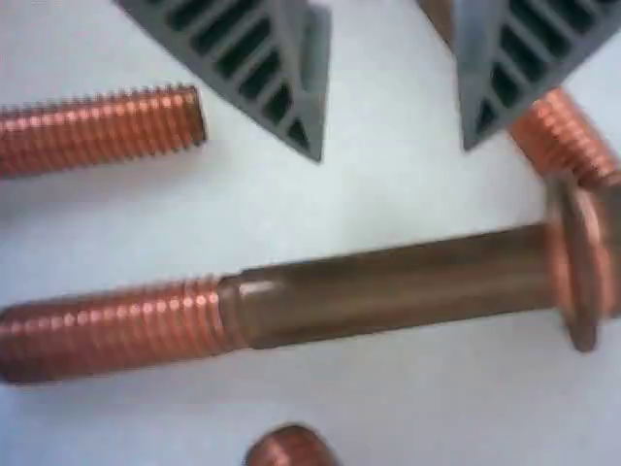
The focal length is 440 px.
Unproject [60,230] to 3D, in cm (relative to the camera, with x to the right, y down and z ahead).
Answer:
(-8.9, -0.1, 15.7)

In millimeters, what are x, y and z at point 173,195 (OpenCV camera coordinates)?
(-47, -13, 151)

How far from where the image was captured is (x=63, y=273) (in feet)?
0.543

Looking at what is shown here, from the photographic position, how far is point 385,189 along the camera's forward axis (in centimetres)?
14.9

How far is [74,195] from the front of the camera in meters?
0.151

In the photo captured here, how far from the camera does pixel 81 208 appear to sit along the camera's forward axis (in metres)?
0.153

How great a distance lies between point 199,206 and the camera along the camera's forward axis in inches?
6.00

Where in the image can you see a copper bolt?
[388,291]

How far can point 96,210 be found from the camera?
154 mm

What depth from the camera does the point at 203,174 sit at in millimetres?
147

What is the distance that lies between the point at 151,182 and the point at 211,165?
2.1 cm

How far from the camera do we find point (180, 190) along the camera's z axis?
15.0cm
